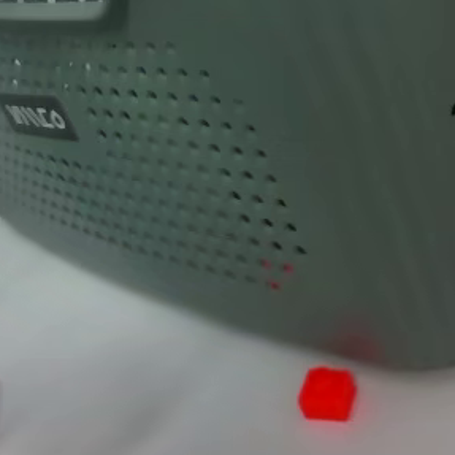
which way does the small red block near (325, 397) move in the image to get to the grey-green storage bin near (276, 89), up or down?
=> Up
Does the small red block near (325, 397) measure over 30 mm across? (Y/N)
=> N
